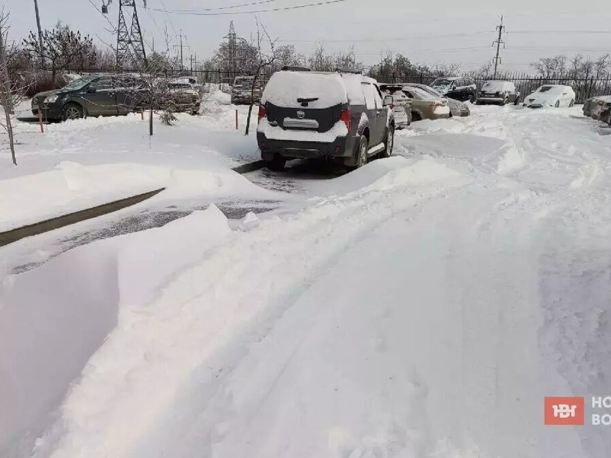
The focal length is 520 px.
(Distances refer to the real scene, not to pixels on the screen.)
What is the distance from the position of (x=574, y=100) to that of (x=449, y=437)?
3669 centimetres

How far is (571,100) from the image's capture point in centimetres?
3193

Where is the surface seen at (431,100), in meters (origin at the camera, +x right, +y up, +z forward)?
(4.97, 5.08, 20.47)

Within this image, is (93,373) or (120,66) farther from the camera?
(120,66)

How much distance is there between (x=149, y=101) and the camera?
1274cm

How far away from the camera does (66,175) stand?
24.0ft

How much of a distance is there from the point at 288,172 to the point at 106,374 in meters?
8.11

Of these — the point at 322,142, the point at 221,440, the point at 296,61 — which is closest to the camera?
the point at 221,440

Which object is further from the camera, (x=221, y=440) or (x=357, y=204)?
(x=357, y=204)

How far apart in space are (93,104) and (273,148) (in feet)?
30.2

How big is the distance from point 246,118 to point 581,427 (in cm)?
1719

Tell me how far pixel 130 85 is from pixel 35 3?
2261cm

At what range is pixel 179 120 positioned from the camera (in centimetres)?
1568

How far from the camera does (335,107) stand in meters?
9.76

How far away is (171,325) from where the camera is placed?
11.9 feet

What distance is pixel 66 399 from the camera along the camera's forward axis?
2.82 metres

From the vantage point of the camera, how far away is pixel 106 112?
16.8 meters

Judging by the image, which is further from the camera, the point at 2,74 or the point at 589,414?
the point at 2,74

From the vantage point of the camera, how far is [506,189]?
9.00 m

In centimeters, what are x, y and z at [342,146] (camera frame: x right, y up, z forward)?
(70, 156, 983)

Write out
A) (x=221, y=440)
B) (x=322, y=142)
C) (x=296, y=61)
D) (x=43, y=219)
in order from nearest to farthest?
(x=221, y=440) < (x=43, y=219) < (x=322, y=142) < (x=296, y=61)

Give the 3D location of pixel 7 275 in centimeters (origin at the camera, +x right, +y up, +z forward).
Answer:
(-265, -42, 469)

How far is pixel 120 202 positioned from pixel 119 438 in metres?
5.08
